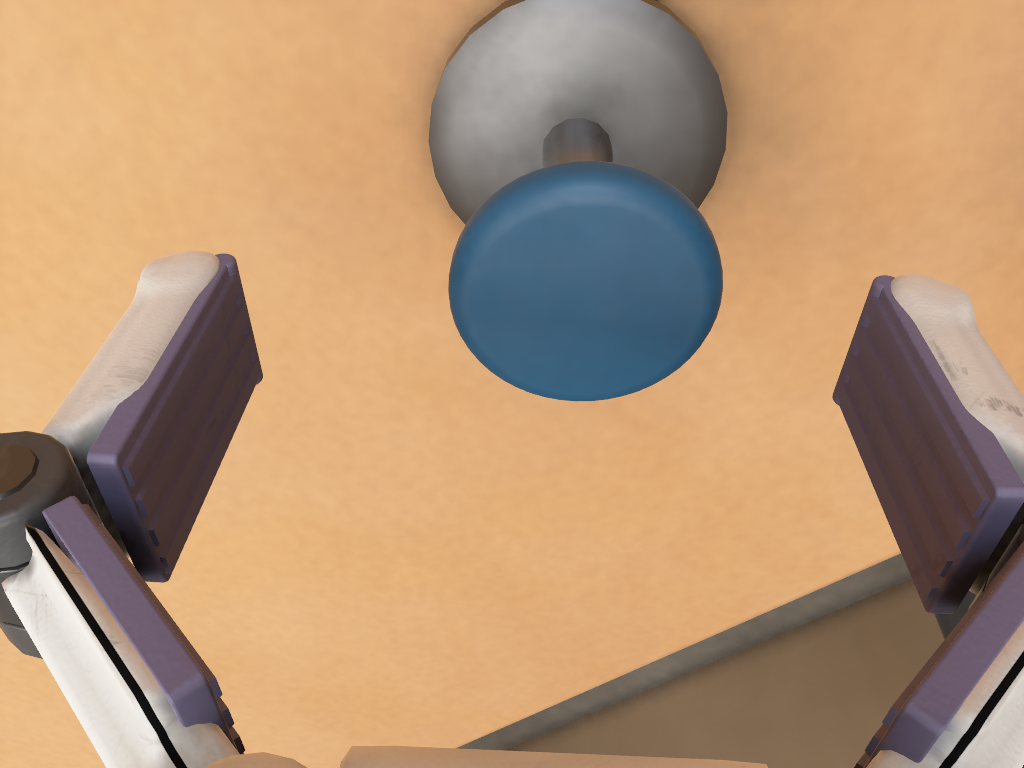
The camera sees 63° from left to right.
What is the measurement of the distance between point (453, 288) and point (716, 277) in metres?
0.04

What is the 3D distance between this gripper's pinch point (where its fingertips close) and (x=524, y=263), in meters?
0.01

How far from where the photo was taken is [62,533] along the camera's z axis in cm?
8.7

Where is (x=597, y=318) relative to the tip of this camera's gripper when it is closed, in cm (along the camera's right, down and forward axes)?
(0.9, -0.2, 1.1)

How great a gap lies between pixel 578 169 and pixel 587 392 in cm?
4.4

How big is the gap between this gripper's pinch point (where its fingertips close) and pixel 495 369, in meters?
0.02

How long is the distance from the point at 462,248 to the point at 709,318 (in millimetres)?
45

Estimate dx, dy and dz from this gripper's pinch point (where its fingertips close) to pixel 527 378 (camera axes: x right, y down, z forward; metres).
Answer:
(-0.003, 0.009, 0.020)

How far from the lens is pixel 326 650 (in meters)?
0.35

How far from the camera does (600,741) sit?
1881 mm

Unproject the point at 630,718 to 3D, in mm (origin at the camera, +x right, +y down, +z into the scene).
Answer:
(262, 739, 1858)

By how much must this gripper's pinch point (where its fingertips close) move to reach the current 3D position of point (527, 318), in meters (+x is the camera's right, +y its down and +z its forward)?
(-0.003, -0.002, 0.011)

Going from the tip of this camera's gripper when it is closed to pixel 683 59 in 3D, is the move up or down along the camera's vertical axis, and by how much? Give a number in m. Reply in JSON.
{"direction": "up", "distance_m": 0.059}

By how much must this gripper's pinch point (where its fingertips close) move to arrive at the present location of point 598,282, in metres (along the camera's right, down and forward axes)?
(0.009, -0.007, 0.006)

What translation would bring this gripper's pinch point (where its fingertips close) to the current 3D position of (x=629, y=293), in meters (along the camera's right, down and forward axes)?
(0.014, -0.006, 0.007)

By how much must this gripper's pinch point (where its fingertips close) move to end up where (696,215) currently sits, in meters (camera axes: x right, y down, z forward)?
(0.024, -0.018, 0.000)

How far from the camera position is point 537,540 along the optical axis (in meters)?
0.30

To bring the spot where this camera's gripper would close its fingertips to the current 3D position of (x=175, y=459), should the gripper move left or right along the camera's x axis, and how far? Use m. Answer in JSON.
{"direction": "left", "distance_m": 0.050}

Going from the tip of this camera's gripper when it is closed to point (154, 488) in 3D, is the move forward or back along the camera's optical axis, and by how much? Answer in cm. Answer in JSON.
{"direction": "back", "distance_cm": 3.2}

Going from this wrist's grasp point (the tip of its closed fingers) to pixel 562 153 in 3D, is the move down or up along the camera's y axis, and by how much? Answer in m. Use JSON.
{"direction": "up", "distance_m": 0.038}
